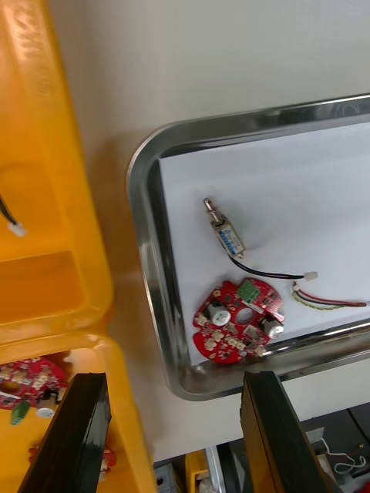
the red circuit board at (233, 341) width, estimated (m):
0.091
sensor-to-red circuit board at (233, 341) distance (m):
0.280
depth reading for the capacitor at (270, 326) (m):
0.277
